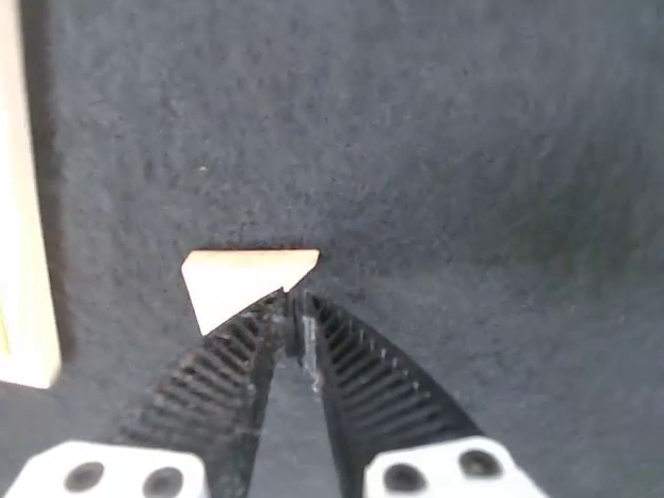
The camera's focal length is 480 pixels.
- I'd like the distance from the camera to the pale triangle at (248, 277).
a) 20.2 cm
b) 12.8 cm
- b
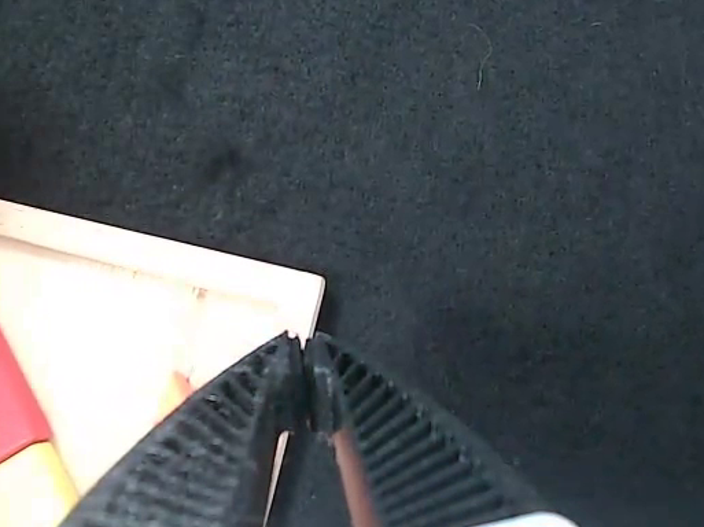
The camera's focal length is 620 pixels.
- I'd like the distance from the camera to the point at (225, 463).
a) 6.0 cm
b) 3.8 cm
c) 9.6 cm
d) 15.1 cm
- c
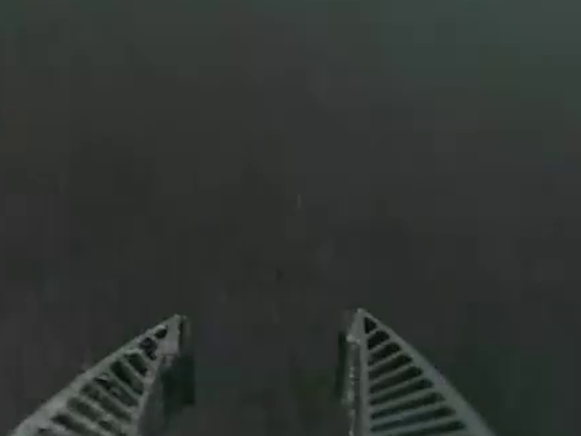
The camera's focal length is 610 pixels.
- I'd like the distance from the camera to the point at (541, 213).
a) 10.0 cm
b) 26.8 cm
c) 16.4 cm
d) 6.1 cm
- b
